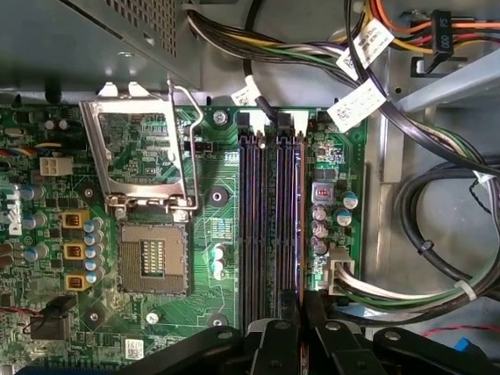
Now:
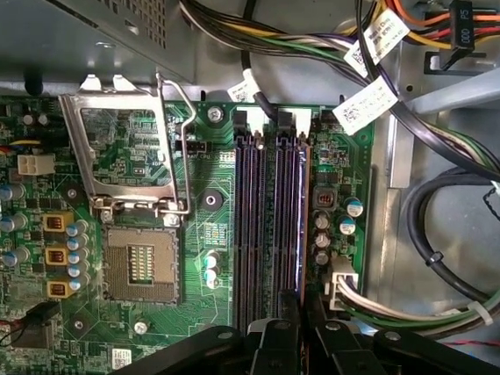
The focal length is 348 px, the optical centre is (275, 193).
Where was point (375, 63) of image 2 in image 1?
[365, 67]
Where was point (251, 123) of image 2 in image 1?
[253, 124]
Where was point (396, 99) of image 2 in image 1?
[385, 99]
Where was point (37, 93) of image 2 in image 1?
[56, 101]
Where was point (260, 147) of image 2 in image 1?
[262, 146]
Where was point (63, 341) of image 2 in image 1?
[79, 332]
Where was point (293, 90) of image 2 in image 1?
[291, 94]
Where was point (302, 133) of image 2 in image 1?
[300, 132]
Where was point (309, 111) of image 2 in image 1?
[306, 112]
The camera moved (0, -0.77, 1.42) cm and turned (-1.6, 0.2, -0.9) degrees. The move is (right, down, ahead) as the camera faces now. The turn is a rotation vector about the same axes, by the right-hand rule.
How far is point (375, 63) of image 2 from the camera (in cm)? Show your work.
Same point in image 1: (365, 67)
Lens distortion: small
With the camera's turn undone = (365, 67) rotated by (1.6, -0.2, 0.9) degrees = (367, 57)
Shift in x = 367 - 375 = -8 px, too small to triangulate
Depth ~ 14.1 cm
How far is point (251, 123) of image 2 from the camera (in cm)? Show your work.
Same point in image 1: (253, 124)
Lens distortion: small
With the camera's turn undone = (253, 124) rotated by (1.6, -0.2, 0.9) degrees = (253, 113)
Shift in y = 113 - 123 = -10 px
Pixels from centre = 113 - 193 = -80 px
Depth = (focal length * move down - pixels from centre * move ahead) / shift = (348 * (-0.77) - (-80) * 1.42) / (-10) = (-267.96 - (-113.6)) / (-10) = -154.36 / (-10) = 15.4 cm
